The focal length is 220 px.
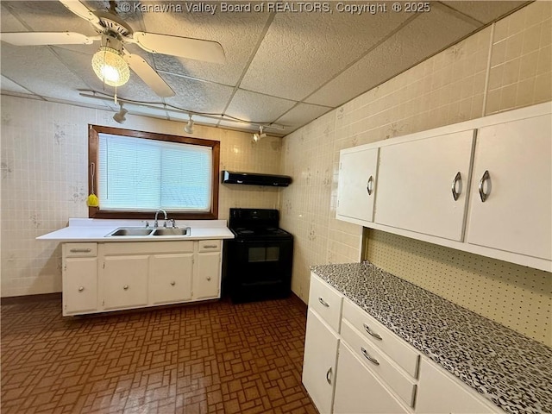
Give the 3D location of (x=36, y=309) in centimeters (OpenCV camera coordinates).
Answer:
(-265, 113, 242)

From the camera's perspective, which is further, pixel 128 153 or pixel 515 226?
pixel 128 153

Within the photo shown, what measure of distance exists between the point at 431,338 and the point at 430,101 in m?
1.30

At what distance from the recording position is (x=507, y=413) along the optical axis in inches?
24.2

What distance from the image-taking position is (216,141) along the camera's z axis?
313 centimetres

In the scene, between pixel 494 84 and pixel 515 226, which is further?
pixel 494 84

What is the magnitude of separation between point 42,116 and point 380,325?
3.77 meters

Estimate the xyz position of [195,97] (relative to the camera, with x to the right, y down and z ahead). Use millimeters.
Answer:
(-779, -1062, 2113)

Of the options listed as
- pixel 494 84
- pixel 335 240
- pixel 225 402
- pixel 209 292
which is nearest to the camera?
pixel 494 84

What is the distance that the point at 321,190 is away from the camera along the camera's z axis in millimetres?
2463

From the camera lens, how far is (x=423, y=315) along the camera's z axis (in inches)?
41.8

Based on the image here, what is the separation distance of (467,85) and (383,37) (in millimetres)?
519

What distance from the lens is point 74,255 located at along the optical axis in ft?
7.11

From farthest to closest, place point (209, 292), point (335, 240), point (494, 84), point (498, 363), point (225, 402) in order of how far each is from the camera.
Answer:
point (209, 292), point (335, 240), point (225, 402), point (494, 84), point (498, 363)

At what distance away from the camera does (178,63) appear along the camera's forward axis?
5.07ft

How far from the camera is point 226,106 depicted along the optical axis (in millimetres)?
2340

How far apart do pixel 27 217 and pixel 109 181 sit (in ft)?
2.96

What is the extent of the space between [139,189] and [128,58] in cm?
204

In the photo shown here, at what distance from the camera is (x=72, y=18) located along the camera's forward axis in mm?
1163

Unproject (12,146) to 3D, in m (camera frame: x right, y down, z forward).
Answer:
(-2.88, -0.67, 2.39)

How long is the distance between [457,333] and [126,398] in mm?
2025

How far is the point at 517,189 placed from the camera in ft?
2.56

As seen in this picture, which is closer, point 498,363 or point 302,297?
point 498,363
